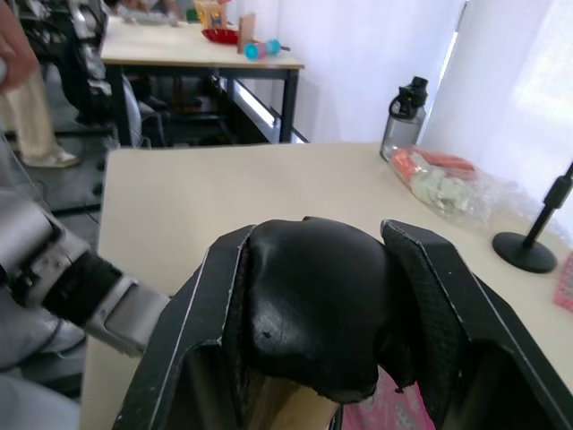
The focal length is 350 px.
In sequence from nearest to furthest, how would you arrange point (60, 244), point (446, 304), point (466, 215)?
point (446, 304) → point (60, 244) → point (466, 215)

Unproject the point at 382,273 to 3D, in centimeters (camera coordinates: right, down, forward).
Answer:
(2.0, 1.3, 7.3)

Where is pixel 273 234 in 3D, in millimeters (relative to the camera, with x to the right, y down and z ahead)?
(-3, 5, 81)

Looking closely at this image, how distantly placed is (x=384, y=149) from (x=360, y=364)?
0.877 meters

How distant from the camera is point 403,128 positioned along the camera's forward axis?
0.836 meters

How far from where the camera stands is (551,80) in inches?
28.20

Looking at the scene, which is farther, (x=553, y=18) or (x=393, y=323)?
(x=553, y=18)

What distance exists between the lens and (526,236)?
66.0 centimetres

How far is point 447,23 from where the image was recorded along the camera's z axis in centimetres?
95.6

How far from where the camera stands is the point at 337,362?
0.061 m

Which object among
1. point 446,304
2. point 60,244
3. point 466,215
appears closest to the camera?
point 446,304

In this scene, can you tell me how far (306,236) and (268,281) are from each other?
0.049 ft

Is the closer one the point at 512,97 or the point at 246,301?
the point at 246,301

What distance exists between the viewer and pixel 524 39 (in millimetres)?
761

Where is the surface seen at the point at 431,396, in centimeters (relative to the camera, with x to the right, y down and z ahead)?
(2.8, 3.5, 6.5)

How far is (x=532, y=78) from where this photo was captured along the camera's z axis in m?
0.751

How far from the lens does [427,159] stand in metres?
0.782

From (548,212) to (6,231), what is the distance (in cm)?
72.8

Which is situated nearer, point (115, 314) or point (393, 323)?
point (393, 323)

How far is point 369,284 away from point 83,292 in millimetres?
300

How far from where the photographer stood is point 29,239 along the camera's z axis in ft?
0.933

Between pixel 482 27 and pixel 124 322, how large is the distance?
100.7cm
